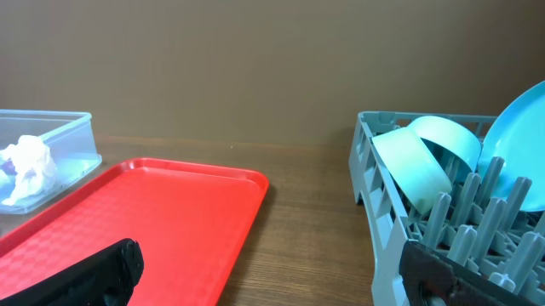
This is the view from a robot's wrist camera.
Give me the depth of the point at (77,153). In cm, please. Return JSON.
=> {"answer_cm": 49.2}
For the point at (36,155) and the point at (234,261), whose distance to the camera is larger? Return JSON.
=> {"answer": "point at (36,155)"}
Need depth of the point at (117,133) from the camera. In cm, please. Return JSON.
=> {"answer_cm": 69.7}
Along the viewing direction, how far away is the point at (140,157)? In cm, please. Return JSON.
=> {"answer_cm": 58.2}
